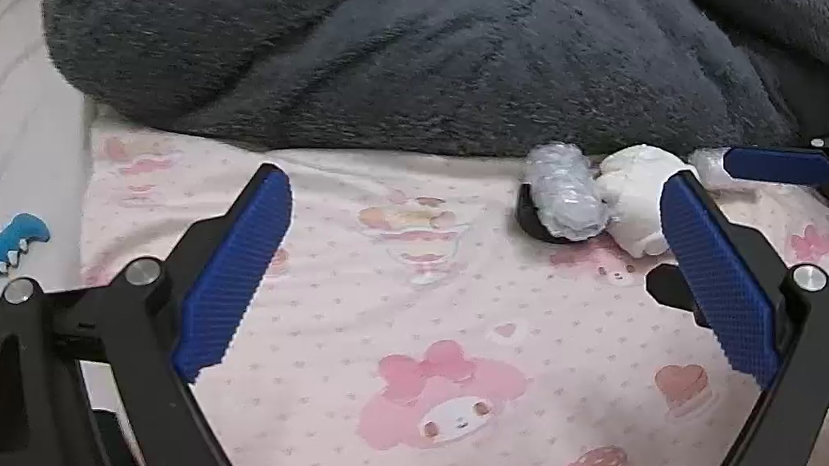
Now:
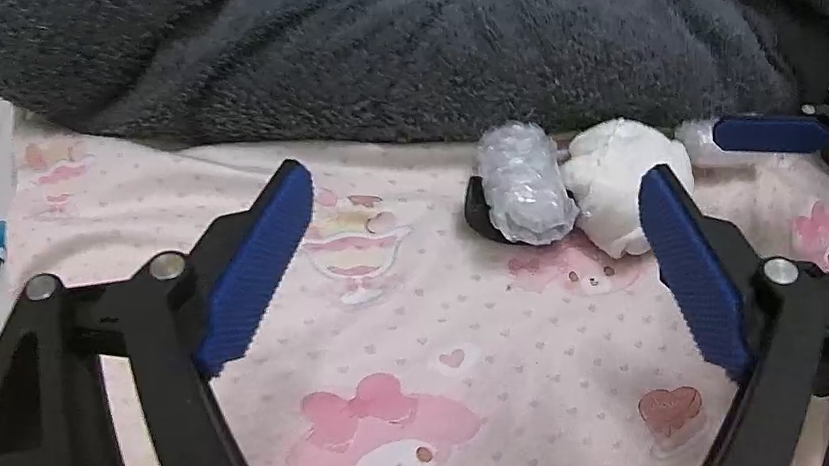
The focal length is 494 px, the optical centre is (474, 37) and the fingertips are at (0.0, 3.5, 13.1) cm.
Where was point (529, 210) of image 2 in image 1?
[573, 210]
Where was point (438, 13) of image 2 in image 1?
[498, 47]
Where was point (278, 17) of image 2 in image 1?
[367, 43]
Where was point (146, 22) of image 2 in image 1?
[248, 38]
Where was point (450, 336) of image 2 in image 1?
[503, 313]
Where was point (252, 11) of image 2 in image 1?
[343, 36]
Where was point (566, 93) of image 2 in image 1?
[600, 120]
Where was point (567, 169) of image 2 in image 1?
[600, 183]
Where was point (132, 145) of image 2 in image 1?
[221, 144]
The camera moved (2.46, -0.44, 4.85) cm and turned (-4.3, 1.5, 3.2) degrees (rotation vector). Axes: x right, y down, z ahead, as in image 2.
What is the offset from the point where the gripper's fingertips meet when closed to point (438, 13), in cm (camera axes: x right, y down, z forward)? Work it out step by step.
In image 1: (498, 47)
Lens distortion: small
Corrected for the turn = (498, 47) rotated by (4.3, -1.5, -3.2) degrees = (485, 9)
Shift in x = 485 - 438 = 47 px
Pixels from centre = 485 - 474 = 11 px
Depth = (focal length * move right - pixels from centre * move ahead) / shift = (494 * 2.46 - 11 * 4.85) / 47 = (1215.24 - 53.35) / 47 = 1161.89 / 47 = 24.7 cm
Right of the camera = (x - centre x) * depth / focal length = (438 - 474) * 24.7 / 494 = -1.8 cm
Down from the camera = (y - centre y) * depth / focal length = (13 - 37) * 24.7 / 494 = -1.2 cm
From the fingertips = (right, down, depth) - fingertips = (-1.8, -1.2, 24.7) - (0.0, 3.5, 13.1) = (-1.8, -4.7, 11.6) cm
If I closed now, would that point be between the fingertips? no
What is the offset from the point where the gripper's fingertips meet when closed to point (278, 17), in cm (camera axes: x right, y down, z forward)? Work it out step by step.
In image 1: (367, 43)
Lens distortion: too large to triangulate
Estimated depth ≈ 21.9 cm
Right of the camera ≈ -9.2 cm
Down from the camera ≈ -0.9 cm
From the fingertips = (right, down, depth) - fingertips = (-9.2, -0.9, 21.9) - (0.0, 3.5, 13.1) = (-9.2, -4.4, 8.8) cm
If I closed now, would that point be between the fingertips? no
